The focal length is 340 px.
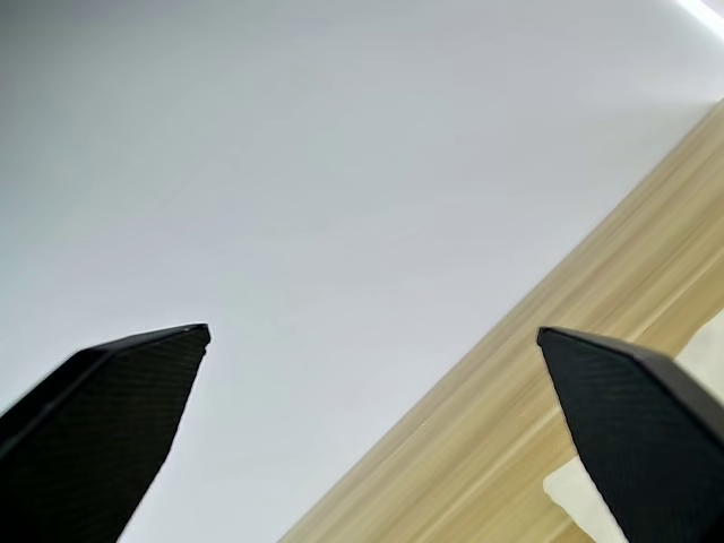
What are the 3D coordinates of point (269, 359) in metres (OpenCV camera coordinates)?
(-0.176, 0.121, 0.615)

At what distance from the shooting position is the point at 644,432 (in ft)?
0.198

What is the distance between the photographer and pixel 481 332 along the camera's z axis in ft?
1.965

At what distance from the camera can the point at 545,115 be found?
1.963 ft

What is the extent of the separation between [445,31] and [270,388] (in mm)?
715

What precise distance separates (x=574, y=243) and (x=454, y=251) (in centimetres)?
20.3

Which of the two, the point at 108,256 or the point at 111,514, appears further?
the point at 108,256

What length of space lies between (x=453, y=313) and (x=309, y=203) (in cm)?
32.4

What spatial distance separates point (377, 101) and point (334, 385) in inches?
20.16

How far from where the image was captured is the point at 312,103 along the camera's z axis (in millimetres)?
623

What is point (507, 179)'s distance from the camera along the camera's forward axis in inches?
23.62

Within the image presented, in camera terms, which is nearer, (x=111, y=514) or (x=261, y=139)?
(x=111, y=514)

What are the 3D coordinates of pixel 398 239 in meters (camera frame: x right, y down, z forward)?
(0.056, -0.094, 0.607)

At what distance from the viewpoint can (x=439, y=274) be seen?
602 mm

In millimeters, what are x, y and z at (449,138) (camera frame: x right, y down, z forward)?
(146, -272, 607)

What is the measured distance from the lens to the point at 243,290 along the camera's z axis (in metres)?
0.619

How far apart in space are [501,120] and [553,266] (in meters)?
0.271

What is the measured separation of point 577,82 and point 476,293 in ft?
1.335

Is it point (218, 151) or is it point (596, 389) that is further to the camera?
point (218, 151)

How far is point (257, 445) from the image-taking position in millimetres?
615

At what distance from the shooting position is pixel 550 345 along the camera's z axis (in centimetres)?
9.1
